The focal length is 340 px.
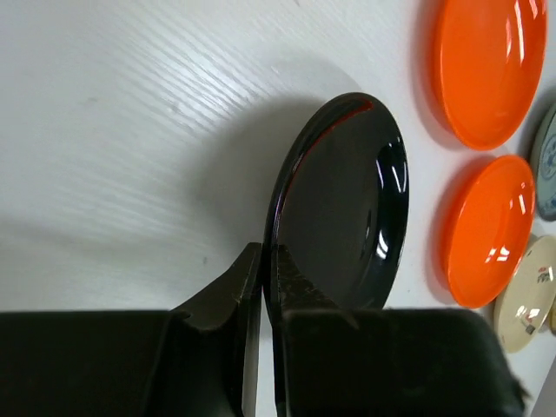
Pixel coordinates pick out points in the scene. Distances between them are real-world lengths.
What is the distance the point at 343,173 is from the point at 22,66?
0.500 ft

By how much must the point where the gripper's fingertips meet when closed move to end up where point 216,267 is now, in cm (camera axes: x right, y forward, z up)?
(-3.0, 4.3, -1.4)

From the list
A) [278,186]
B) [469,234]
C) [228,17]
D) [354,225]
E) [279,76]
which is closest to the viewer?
[278,186]

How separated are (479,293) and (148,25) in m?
0.367

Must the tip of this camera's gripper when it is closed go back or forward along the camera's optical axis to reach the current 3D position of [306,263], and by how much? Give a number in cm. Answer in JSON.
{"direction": "forward", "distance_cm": 3.3}

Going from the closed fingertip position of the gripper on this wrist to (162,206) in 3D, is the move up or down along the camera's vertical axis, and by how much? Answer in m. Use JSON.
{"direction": "up", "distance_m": 0.020}

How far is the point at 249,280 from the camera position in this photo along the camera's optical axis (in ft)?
0.326

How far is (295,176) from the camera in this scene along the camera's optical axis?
0.158 metres

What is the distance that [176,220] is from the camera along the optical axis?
0.174 metres

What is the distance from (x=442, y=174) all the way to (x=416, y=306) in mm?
122

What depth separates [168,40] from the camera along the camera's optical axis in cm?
15.4

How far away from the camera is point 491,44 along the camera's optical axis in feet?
0.915

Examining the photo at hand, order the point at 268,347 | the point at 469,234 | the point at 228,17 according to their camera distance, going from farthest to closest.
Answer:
the point at 469,234, the point at 228,17, the point at 268,347

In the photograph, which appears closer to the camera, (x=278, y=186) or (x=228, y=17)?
(x=278, y=186)

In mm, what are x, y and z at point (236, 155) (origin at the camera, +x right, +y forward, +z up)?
(-24, 184, 31)

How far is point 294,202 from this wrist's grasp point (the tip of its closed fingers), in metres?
0.029

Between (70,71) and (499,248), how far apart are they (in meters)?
0.405

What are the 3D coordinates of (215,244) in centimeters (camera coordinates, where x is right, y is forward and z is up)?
(-3.6, 18.9, -1.7)

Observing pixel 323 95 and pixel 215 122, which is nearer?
pixel 215 122

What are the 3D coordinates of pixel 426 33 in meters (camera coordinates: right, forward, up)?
(0.104, 0.241, 0.129)

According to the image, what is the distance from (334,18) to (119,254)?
177 millimetres

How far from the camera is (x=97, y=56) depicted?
14.1cm

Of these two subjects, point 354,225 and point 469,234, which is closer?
point 354,225

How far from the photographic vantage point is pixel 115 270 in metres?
0.163

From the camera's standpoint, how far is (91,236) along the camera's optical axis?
15.4 cm

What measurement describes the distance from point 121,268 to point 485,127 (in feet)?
0.998

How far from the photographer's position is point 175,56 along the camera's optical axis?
157 mm
